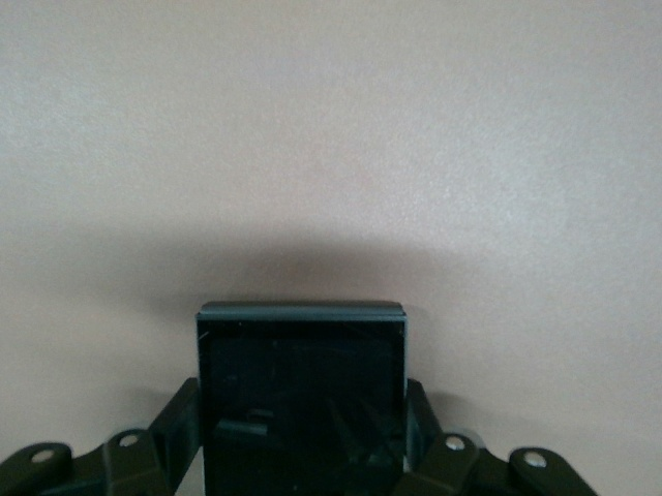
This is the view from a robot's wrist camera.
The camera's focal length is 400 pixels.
[request] In this image, which is closer: the point at (31, 437) or the point at (639, 248)?
[reply] The point at (639, 248)
[request] Depth reading at the point at (339, 267), in inches? Roughly is fine.
[reply] 6 in
[request] I need to know: is the point at (445, 220) over 2.8 in from the camera? Write 1 for yes and 0 for no.
[reply] 1
